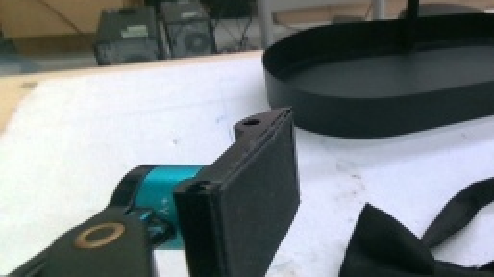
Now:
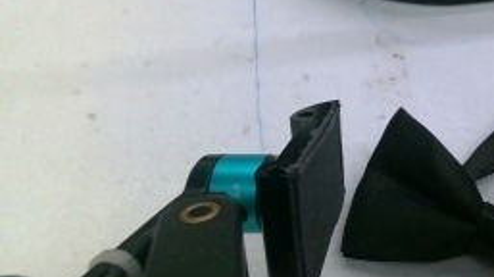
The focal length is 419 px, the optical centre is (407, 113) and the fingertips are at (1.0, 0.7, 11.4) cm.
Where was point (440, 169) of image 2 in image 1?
[402, 239]
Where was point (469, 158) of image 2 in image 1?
[423, 236]
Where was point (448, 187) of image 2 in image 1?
[409, 251]
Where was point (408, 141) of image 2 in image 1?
[375, 225]
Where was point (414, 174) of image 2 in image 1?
[382, 248]
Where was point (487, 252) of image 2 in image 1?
out of view
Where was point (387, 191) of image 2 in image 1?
[363, 265]
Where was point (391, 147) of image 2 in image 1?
[362, 233]
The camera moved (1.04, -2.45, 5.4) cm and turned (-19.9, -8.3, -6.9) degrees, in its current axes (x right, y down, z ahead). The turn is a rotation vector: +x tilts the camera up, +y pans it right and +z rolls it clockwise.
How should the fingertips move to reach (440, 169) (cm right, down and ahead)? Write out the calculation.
Match in image 1: (402, 239)
Lens distortion: small
Corrected for the turn = (402, 239) rotated by (19.9, 8.3, 6.9) degrees = (456, 92)
Disparity in y = 92 − 169 = -77 px
Pixels from centre = 92 − 113 = -21 px
Depth = (focal length × move down − pixels from centre × move ahead) ÷ disparity = (419 × (-2.45) − (-21) × 5.4) ÷ (-77) = (-1026.55 − (-113.4)) ÷ (-77) = -913.15 ÷ (-77) = 11.9 cm
Right of the camera = (x − centre x) × depth ÷ focal length = (440 − 407) × 11.9 ÷ 419 = 0.9 cm
Down from the camera = (y − centre y) × depth ÷ focal length = (169 − 113) × 11.9 ÷ 419 = 1.6 cm
Offset = (right, down, depth) − fingertips = (0.9, 1.6, 11.9) − (1.0, 0.7, 11.4) = (-0.1, 0.9, 0.5) cm
Between the fingers? yes
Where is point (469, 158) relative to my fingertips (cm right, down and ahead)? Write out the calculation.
Match in image 1: (423, 236)
Lens distortion: small
Corrected for the turn = (423, 236) rotated by (19.9, 8.3, 6.9) degrees = (477, 92)
Disparity in y = 92 − 158 = -66 px
Pixels from centre = 92 − 113 = -21 px
Depth = (focal length × move down − pixels from centre × move ahead) ÷ disparity = (419 × (-2.45) − (-21) × 5.4) ÷ (-66) = (-1026.55 − (-113.4)) ÷ (-66) = -913.15 ÷ (-66) = 13.8 cm
Right of the camera = (x − centre x) × depth ÷ focal length = (469 − 407) × 13.8 ÷ 419 = 2.0 cm
Down from the camera = (y − centre y) × depth ÷ focal length = (158 − 113) × 13.8 ÷ 419 = 1.5 cm
Offset = (right, down, depth) − fingertips = (2.0, 1.5, 13.8) − (1.0, 0.7, 11.4) = (1.0, 0.8, 2.4) cm
Between the fingers? no
